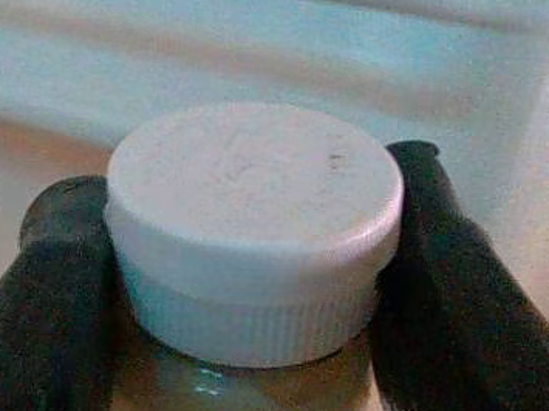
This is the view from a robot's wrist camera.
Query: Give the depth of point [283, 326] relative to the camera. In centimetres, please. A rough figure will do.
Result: 7 cm.
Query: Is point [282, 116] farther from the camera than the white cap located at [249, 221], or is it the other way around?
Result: Point [282, 116].
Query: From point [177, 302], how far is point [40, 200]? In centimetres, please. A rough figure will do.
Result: 3 cm.
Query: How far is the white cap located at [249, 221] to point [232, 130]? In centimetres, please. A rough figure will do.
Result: 2 cm.
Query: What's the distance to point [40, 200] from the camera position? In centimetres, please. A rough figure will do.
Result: 8 cm.
